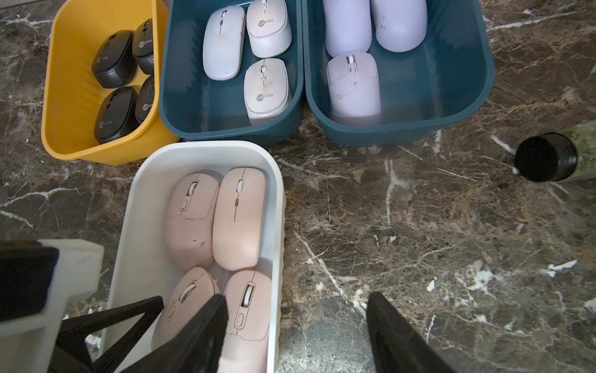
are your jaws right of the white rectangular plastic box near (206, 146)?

Yes

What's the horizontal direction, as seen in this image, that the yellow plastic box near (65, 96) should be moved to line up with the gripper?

right

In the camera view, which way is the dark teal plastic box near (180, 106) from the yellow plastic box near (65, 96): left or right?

right

